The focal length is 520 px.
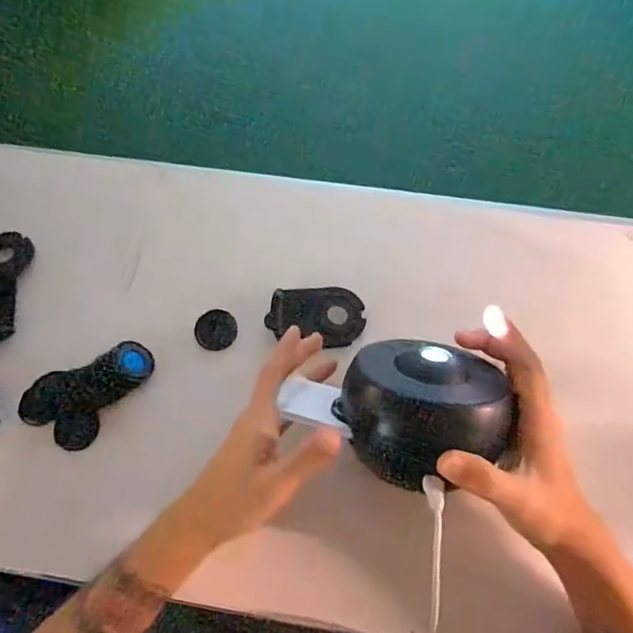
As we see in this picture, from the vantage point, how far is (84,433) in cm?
45.5

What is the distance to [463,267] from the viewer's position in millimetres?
539

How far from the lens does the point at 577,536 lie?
33.6 centimetres

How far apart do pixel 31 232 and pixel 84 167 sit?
83 mm

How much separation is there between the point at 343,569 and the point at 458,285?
0.291 meters

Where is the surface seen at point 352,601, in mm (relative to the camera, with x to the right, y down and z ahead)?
(29, 226, 413)

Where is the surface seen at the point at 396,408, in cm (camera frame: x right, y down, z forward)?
(5.2, 6.0, 34.1)

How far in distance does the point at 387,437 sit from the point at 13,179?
0.443 metres

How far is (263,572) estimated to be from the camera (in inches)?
16.03

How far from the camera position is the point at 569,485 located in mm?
341

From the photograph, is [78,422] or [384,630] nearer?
[384,630]

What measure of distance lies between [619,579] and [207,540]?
0.897 ft

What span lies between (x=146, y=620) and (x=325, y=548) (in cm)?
14.7

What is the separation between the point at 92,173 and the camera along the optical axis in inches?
20.66

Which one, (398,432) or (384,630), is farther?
(384,630)

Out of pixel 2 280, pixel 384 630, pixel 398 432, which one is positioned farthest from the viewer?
pixel 2 280

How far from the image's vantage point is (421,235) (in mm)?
551

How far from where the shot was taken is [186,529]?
1.156ft

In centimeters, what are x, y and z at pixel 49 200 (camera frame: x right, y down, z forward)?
(-26.6, -11.5, 51.9)

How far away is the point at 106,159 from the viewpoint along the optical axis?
53.1 cm

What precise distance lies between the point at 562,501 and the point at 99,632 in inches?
12.21

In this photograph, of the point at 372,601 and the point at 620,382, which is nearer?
the point at 372,601

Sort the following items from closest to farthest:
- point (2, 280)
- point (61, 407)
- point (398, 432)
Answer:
1. point (398, 432)
2. point (61, 407)
3. point (2, 280)
